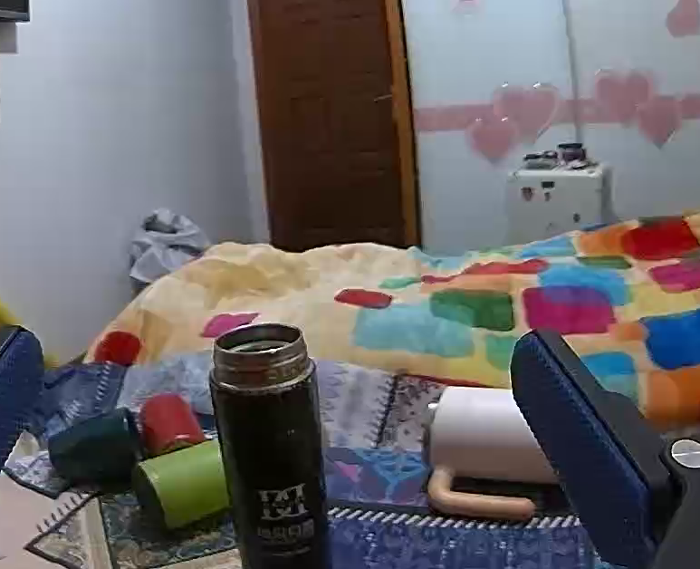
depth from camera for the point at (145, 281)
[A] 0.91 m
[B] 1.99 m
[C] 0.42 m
[B] 1.99 m
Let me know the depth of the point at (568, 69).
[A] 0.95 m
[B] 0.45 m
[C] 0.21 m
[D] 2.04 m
[D] 2.04 m
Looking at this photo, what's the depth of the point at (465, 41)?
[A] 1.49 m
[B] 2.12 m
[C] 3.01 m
[B] 2.12 m
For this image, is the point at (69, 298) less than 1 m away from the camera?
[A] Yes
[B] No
[B] No
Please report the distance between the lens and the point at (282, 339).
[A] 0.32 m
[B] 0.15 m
[A] 0.32 m
